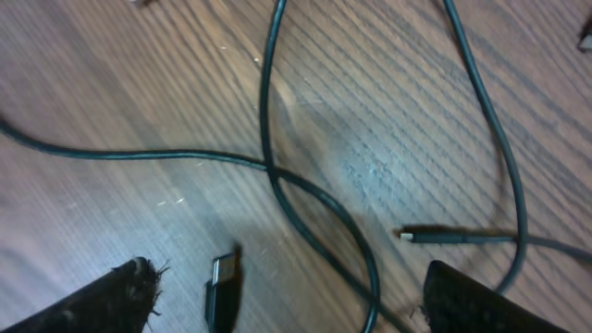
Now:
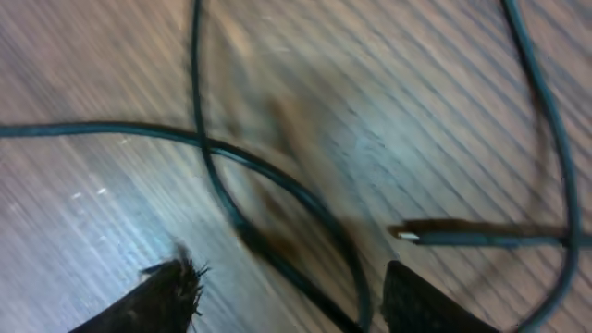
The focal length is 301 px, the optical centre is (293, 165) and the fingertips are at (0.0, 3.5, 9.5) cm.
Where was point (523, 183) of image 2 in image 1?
[489, 199]
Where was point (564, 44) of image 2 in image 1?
[513, 102]
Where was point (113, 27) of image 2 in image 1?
[195, 83]
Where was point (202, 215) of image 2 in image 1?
[255, 221]
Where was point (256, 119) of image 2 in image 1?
[297, 150]
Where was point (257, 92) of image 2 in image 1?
[297, 130]
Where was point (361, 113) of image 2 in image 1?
[371, 146]
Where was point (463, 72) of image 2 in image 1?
[444, 119]
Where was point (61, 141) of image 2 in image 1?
[153, 164]
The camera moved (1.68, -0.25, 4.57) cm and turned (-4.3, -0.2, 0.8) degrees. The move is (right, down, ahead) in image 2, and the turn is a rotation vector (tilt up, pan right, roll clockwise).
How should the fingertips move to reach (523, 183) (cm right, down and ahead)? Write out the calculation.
In image 1: (489, 199)
Lens distortion: small
With the camera's turn undone = (489, 199) rotated by (4.3, 0.2, -0.8) degrees = (490, 174)
Parallax in x = 490 - 523 = -33 px
Pixels from centre = 490 - 293 = 197 px
Depth = (focal length * move right - pixels from centre * move ahead) / parallax = (301 * 1.68 - 197 * 4.57) / (-33) = (505.68 - 900.29) / (-33) = -394.61 / (-33) = 12.0 cm
Right of the camera = (x - centre x) * depth / focal length = (523 - 293) * 12.0 / 301 = 9.2 cm
Down from the camera = (y - centre y) * depth / focal length = (183 - 165) * 12.0 / 301 = 0.7 cm
From the fingertips = (right, down, depth) - fingertips = (9.2, 0.7, 12.0) - (0.0, 3.5, 9.5) = (9.2, -2.8, 2.5) cm
Between the fingers? no
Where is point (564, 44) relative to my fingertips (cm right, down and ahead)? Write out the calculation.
In image 1: (513, 102)
Lens distortion: small
With the camera's turn undone = (513, 102) rotated by (4.3, 0.2, -0.8) degrees = (518, 75)
Parallax in x = 518 - 564 = -46 px
Pixels from centre = 518 - 293 = 225 px
Depth = (focal length * move right - pixels from centre * move ahead) / parallax = (301 * 1.68 - 225 * 4.57) / (-46) = (505.68 - 1028.25) / (-46) = -522.57 / (-46) = 11.4 cm
Right of the camera = (x - centre x) * depth / focal length = (564 - 293) * 11.4 / 301 = 10.3 cm
Down from the camera = (y - centre y) * depth / focal length = (44 - 165) * 11.4 / 301 = -4.6 cm
From the fingertips = (right, down, depth) - fingertips = (10.3, -4.6, 11.4) - (0.0, 3.5, 9.5) = (10.3, -8.1, 1.9) cm
Between the fingers? no
